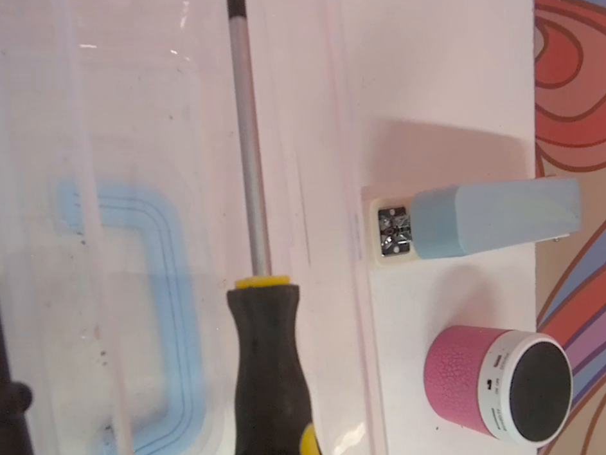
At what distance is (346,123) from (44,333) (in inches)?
7.81

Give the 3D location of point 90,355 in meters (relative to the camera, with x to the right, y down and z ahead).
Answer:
(-0.100, 0.056, 0.187)

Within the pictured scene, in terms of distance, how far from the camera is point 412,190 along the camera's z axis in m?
0.296

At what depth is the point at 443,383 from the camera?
0.274 metres

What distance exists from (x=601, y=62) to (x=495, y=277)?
0.648 ft

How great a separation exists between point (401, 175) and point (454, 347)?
0.108 m

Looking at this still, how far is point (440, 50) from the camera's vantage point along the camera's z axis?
0.322 metres

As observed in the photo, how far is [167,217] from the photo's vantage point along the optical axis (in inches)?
8.38

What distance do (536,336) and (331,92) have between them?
0.176m

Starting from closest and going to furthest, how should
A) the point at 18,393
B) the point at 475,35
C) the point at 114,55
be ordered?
the point at 18,393
the point at 114,55
the point at 475,35

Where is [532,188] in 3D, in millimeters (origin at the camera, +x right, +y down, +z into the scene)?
(127, -18, 266)

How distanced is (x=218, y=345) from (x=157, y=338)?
1.29 inches

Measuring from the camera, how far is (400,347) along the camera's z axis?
0.279 metres

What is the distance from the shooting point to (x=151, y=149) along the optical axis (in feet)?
0.699

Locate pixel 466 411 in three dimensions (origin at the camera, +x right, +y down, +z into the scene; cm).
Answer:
(9.7, 10.5, 26.1)

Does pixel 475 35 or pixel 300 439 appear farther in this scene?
pixel 475 35

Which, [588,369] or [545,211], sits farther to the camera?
[588,369]

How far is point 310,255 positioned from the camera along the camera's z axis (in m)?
0.253

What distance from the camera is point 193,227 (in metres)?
0.219

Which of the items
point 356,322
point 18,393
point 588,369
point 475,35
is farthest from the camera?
point 588,369

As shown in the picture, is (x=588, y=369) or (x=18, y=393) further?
(x=588, y=369)

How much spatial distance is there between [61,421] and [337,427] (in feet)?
0.500

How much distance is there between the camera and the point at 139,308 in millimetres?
201
